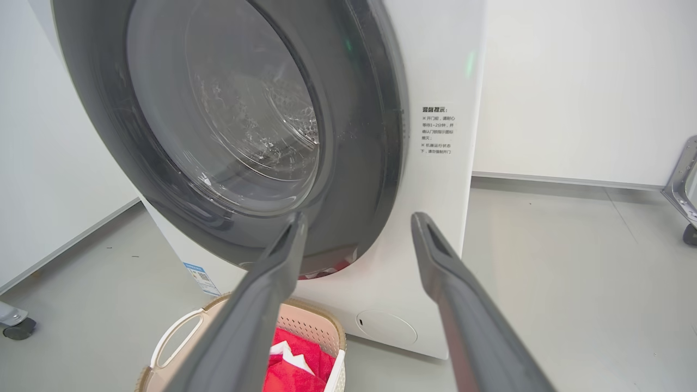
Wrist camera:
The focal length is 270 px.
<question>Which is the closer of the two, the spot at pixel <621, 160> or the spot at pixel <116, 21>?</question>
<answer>spot at pixel <116, 21></answer>
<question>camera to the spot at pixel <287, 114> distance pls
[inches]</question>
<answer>12.9</answer>
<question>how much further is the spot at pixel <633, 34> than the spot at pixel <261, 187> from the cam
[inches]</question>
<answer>5.5</answer>
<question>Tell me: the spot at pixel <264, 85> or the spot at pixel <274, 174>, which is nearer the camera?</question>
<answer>spot at pixel <264, 85></answer>
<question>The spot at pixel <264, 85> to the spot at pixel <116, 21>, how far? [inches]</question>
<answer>7.4</answer>
